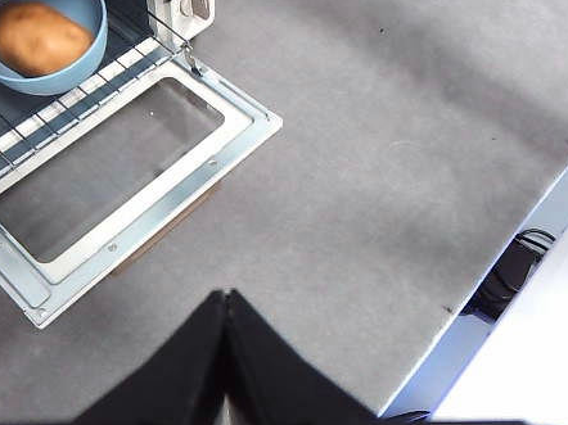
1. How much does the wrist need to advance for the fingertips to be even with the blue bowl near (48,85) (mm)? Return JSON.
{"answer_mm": 408}
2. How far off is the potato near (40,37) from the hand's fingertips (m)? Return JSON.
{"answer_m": 0.434}
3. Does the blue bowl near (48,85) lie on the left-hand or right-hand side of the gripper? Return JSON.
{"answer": "left"}
